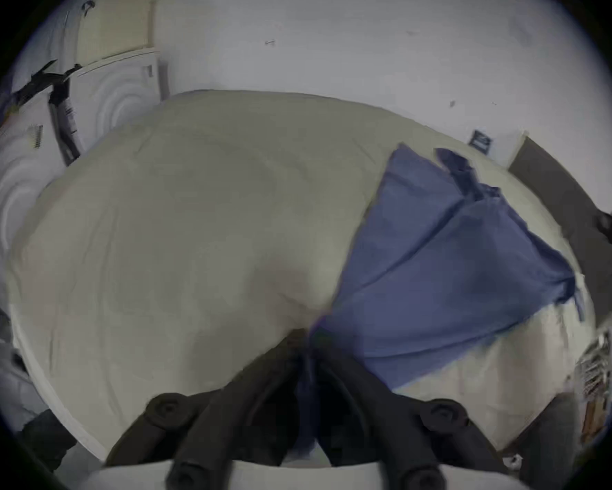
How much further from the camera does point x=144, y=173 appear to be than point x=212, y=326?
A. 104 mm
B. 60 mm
A. 104 mm
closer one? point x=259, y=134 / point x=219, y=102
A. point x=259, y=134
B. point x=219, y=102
A. point x=259, y=134
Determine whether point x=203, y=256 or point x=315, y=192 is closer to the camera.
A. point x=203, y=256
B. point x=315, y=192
A. point x=203, y=256
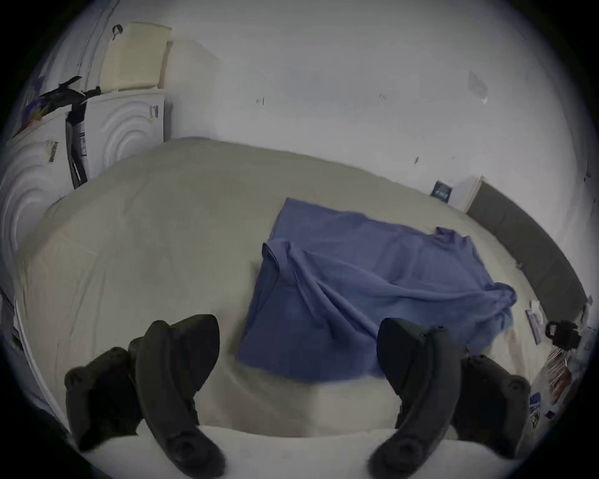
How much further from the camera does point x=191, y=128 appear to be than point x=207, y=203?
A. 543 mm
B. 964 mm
A. 543 mm
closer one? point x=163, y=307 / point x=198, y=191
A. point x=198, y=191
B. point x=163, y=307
B. point x=163, y=307
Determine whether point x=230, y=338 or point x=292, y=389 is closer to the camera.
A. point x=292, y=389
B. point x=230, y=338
A. point x=292, y=389
